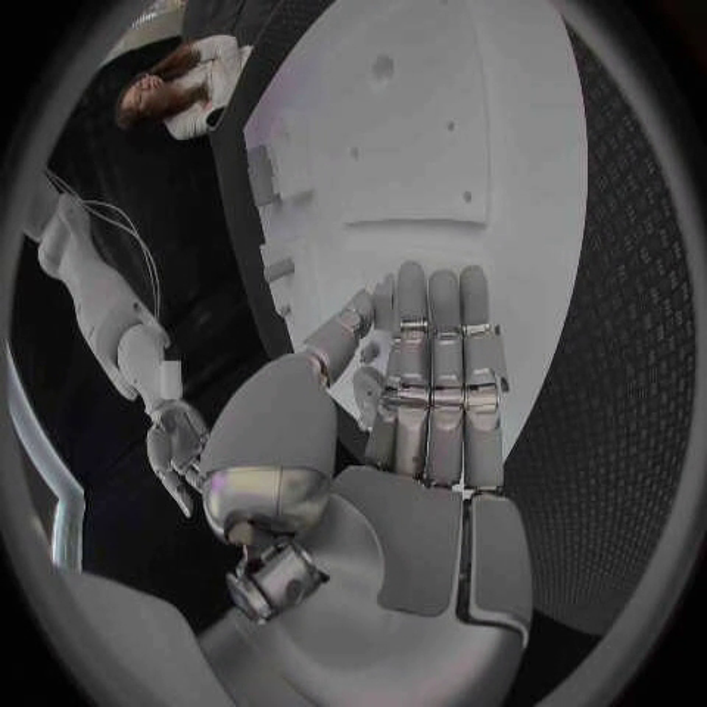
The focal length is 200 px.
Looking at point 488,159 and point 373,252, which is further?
point 373,252

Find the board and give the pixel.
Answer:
[442,133]

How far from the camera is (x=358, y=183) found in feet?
0.40

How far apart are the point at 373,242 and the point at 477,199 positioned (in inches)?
3.21

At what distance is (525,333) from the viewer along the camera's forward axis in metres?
0.09

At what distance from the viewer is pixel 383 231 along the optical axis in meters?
0.13

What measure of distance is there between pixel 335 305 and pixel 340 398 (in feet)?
0.49

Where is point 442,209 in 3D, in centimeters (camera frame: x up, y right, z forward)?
(6.2, 4.5, 9.1)

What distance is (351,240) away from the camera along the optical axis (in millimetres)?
159

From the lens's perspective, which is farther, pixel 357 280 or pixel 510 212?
pixel 357 280

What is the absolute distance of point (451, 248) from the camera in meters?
0.10

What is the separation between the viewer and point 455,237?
98 millimetres

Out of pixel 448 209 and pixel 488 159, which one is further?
pixel 448 209

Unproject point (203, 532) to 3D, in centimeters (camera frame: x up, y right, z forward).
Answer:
(-56.0, -60.0, 52.5)

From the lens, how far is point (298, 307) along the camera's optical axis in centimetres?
26.6

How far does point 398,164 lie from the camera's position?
0.10 m

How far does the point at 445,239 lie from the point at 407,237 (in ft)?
0.09
